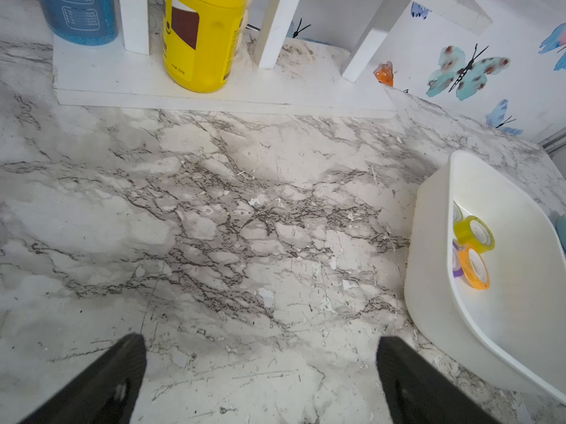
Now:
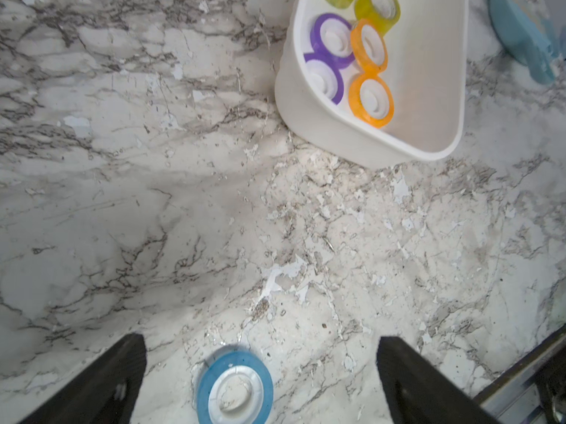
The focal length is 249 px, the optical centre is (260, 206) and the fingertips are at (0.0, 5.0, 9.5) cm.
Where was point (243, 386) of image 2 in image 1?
out of view
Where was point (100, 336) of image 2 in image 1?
out of view
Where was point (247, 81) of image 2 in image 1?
[380, 277]
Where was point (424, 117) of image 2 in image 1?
[547, 349]
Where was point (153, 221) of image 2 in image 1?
[310, 401]
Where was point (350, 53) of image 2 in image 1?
[459, 268]
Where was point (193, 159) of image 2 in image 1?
[342, 342]
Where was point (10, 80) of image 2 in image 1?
[232, 254]
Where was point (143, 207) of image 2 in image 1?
[303, 383]
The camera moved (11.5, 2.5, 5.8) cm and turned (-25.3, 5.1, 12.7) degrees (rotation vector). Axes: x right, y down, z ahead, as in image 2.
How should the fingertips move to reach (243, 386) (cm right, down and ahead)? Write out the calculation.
In image 1: out of view, so can't triangulate
Depth ≈ 17.9 cm
Right of the camera ≈ -1.3 cm
Down from the camera ≈ 12.1 cm
From the fingertips = (right, down, depth) - fingertips = (-1.3, 12.1, 17.9) - (0.0, 5.0, 9.5) = (-1.3, 7.1, 8.4) cm
Between the fingers? no
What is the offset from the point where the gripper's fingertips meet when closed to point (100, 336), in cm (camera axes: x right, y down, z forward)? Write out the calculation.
In image 1: out of view, so can't triangulate
Depth ≈ 15.9 cm
Right of the camera ≈ -10.2 cm
Down from the camera ≈ 7.8 cm
From the fingertips = (right, down, depth) - fingertips = (-10.2, 7.8, 15.9) - (0.0, 5.0, 9.5) = (-10.2, 2.8, 6.4) cm
Between the fingers? no
